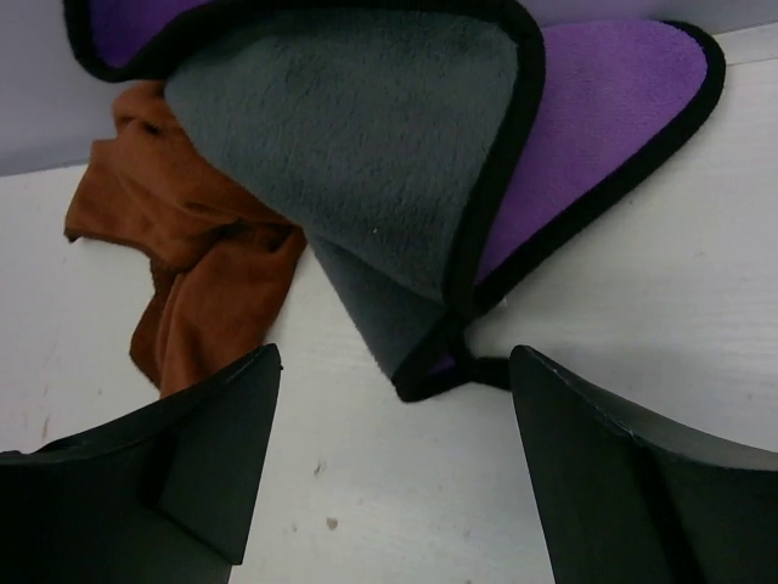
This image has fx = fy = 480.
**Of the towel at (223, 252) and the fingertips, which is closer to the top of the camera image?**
The towel at (223, 252) is nearer the top of the camera image than the fingertips.

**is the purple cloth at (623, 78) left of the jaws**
no

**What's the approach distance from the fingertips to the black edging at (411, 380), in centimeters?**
Looks like 2.0 cm.

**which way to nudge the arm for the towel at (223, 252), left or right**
The answer is left.

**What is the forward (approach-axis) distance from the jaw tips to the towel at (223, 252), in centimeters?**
9.6 cm in the pointing direction.

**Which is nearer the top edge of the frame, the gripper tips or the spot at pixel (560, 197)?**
The spot at pixel (560, 197) is nearer the top of the frame than the gripper tips.

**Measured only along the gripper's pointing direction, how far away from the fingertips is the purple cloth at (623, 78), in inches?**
Around 4.0 in to go.

